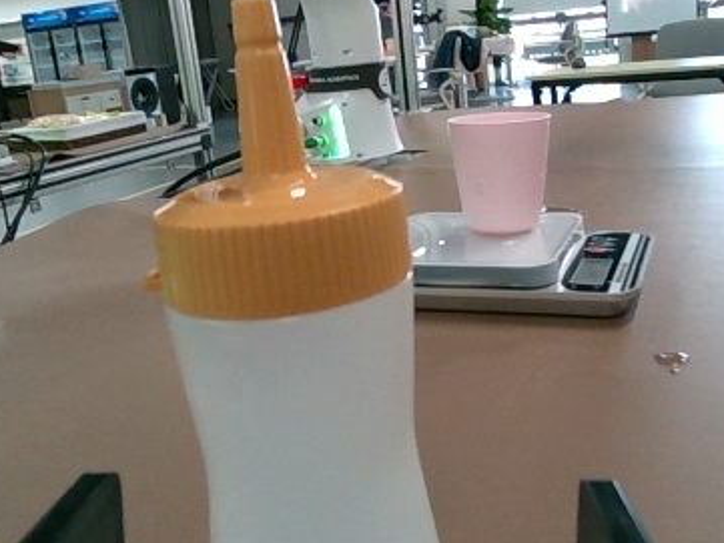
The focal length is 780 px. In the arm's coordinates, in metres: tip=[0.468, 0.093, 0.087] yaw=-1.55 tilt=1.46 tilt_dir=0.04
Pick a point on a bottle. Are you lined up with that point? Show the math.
Bottle: at (285, 259)
Where the gripper would land if it went straight down: (357, 494)
Error right in the image ≈ -0.005 m
Error up in the image ≈ -0.010 m, after correcting for the viewing angle (in raw pixels, the point is above the landing spot)
Image right, in the arm's axes = (cos(yaw), sin(yaw)) = (cos(-1.55), sin(-1.55)) = (0.021, -1.000)
Image up, in the arm's axes = (-sin(yaw), cos(yaw)) = (1.000, 0.021)
Move = error right × image right + error up × image up = -0.005 × (0.021, -1.000) + (-0.010) × (1.000, 0.021) = (-0.010, 0.005) m
Goal = tip + move = (0.468, 0.093) + (-0.010, 0.005) = (0.458, 0.098) m
Distance to move = √((-0.010)² + 0.005²) = 0.011 m
Lined up (within 0.02 m)? 0.011 < 0.02, so yes
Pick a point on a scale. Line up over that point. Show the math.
Scale: at (552, 269)
Where the gripper would land if it went straight down: (357, 494)
Error right in the image ≈ 0.100 m
Error up in the image ≈ 0.336 m
Image right, in the arm's axes = (cos(yaw), sin(yaw)) = (cos(-1.55), sin(-1.55)) = (0.021, -1.000)
Image up, in the arm's axes = (-sin(yaw), cos(yaw)) = (1.000, 0.021)
Move = error right × image right + error up × image up = 0.100 × (0.021, -1.000) + 0.336 × (1.000, 0.021) = (0.338, -0.093) m
Goal = tip + move = (0.468, 0.093) + (0.338, -0.093) = (0.806, 0.000) m
Distance to move = √(0.338² + (-0.093)²) = 0.351 m
Lined up before moving (within 0.02 m)? 0.351 ≥ 0.02, so no
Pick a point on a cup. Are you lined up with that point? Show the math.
Cup: at (498, 147)
Where the gripper would land if it went straight down: (357, 494)
Error right in the image ≈ 0.078 m
Error up in the image ≈ 0.392 m
Image right, in the arm's axes = (cos(yaw), sin(yaw)) = (cos(-1.55), sin(-1.55)) = (0.021, -1.000)
Image up, in the arm's axes = (-sin(yaw), cos(yaw)) = (1.000, 0.021)
Move = error right × image right + error up × image up = 0.078 × (0.021, -1.000) + 0.392 × (1.000, 0.021) = (0.394, -0.070) m
Goal = tip + move = (0.468, 0.093) + (0.394, -0.070) = (0.862, 0.023) m
Distance to move = √(0.394² + (-0.070)²) = 0.400 m
Lined up (within 0.02 m)? 0.400 ≥ 0.02, so no
